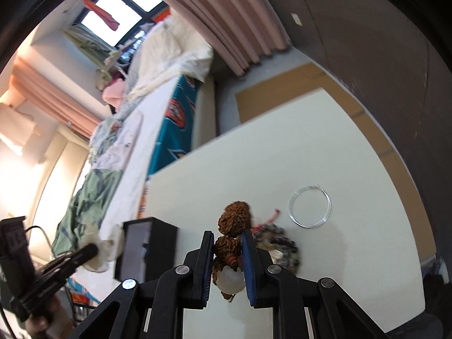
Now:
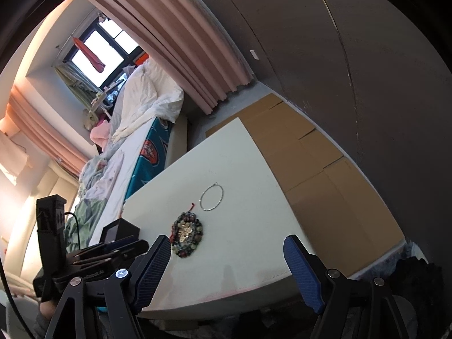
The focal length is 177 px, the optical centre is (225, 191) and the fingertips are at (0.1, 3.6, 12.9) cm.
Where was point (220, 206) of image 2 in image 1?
[327, 226]
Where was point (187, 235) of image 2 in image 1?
[275, 262]
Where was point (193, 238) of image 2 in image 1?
[286, 269]
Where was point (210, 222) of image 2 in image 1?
[314, 249]
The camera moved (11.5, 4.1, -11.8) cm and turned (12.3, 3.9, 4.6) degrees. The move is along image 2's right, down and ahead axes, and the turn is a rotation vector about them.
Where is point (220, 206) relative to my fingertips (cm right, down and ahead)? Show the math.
In image 1: (327, 226)
Lens distortion: too large to triangulate
Depth ≈ 28.5 cm
Right of the camera = (x - centre x) × depth / focal length = (220 - 225) × 28.5 / 177 = -0.8 cm
Down from the camera = (y - centre y) × depth / focal length = (206 - 191) × 28.5 / 177 = 2.4 cm
Offset = (right, down, depth) - fingertips = (-0.8, 2.4, 28.5) - (0.1, 3.6, 12.9) = (-0.9, -1.2, 15.6) cm
If I closed now, would that point be between the fingertips? no
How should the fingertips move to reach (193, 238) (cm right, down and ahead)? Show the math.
In image 1: (286, 269)
Lens distortion: too large to triangulate
Depth ≈ 27.2 cm
Right of the camera ≈ -5.2 cm
Down from the camera ≈ 7.5 cm
Offset = (right, down, depth) - fingertips = (-5.2, 7.5, 27.2) - (0.1, 3.6, 12.9) = (-5.3, 3.9, 14.3) cm
If I closed now, would that point be between the fingertips? no
